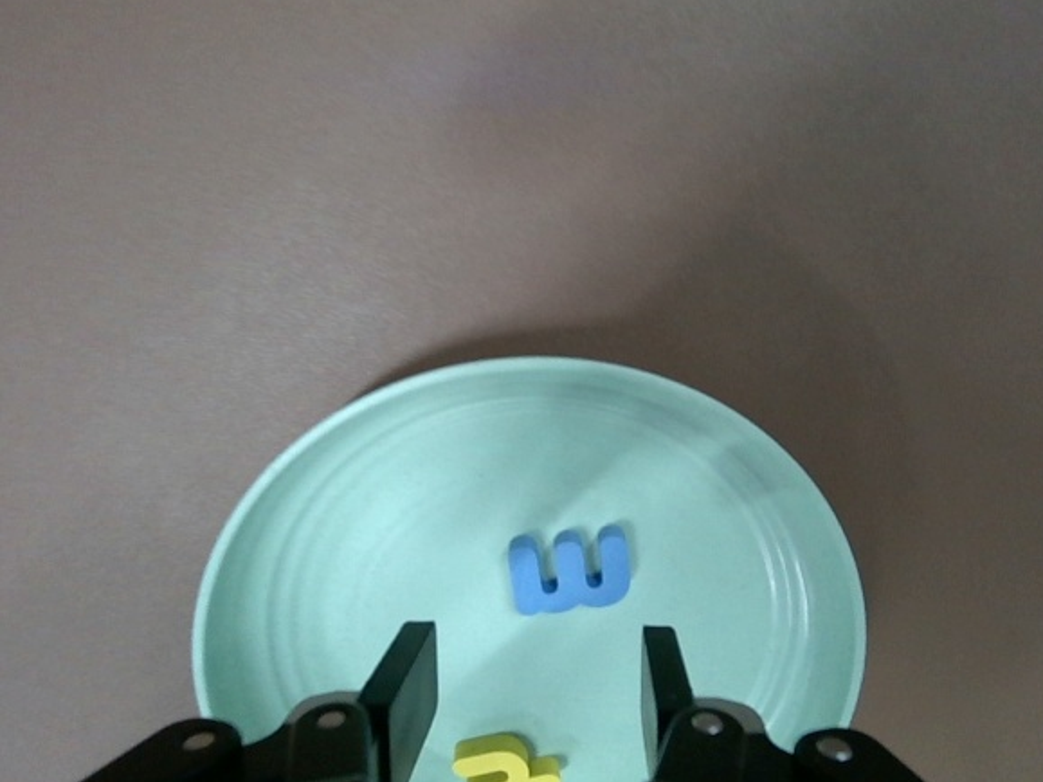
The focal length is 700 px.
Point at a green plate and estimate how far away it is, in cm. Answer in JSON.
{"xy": [382, 523], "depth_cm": 21.4}
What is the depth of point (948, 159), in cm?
19.6
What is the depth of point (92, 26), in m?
0.174
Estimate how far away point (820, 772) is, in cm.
10.3
